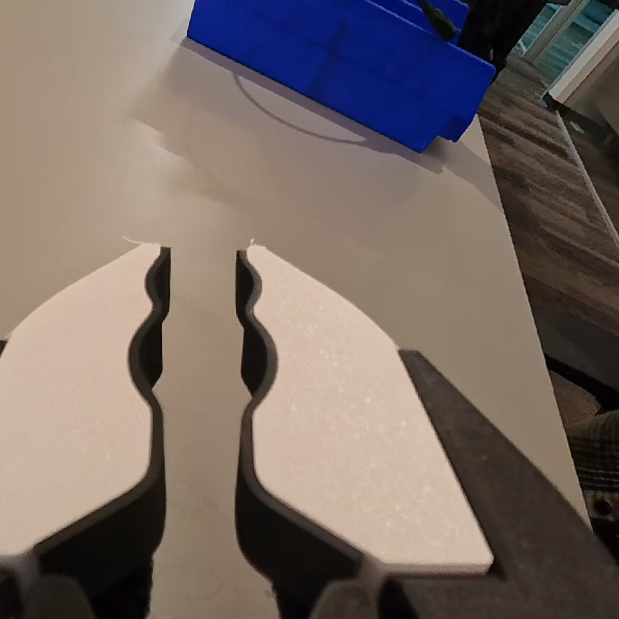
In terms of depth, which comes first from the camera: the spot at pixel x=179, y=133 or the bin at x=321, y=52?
the spot at pixel x=179, y=133
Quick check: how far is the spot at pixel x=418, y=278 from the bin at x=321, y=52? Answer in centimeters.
24.6 centimeters
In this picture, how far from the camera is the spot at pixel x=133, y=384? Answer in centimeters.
8.3 centimeters
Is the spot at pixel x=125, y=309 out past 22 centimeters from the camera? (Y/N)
N
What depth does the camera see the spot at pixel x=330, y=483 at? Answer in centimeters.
7.4 centimeters
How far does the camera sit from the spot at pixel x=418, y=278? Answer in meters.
0.431 meters
